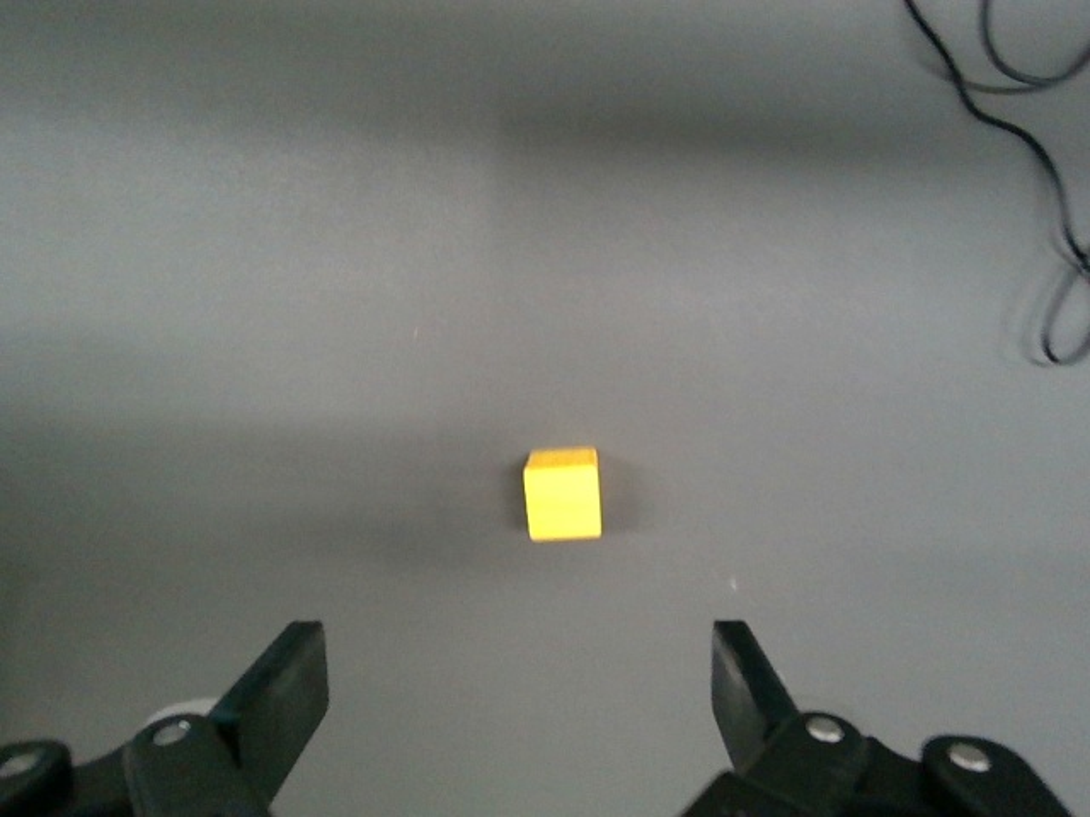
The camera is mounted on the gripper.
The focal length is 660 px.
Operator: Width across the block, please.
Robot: 49 millimetres
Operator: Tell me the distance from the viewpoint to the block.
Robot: 453 millimetres
